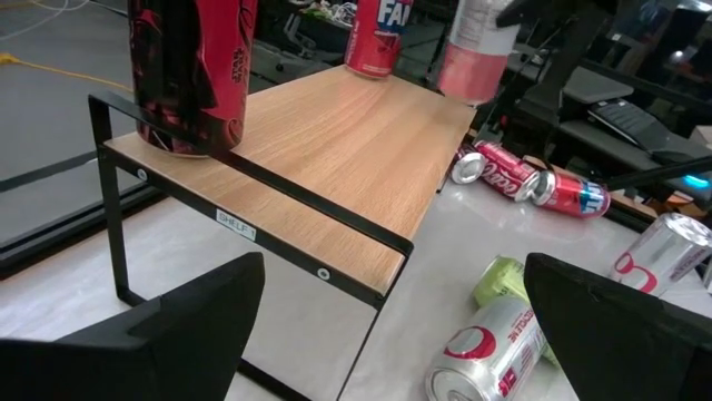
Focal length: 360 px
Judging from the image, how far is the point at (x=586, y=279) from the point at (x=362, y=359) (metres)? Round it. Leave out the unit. 0.27
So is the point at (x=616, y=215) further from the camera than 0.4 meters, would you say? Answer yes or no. Yes.
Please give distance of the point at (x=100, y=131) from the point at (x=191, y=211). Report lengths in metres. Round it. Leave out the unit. 0.20
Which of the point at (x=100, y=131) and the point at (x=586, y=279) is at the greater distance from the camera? point at (x=100, y=131)
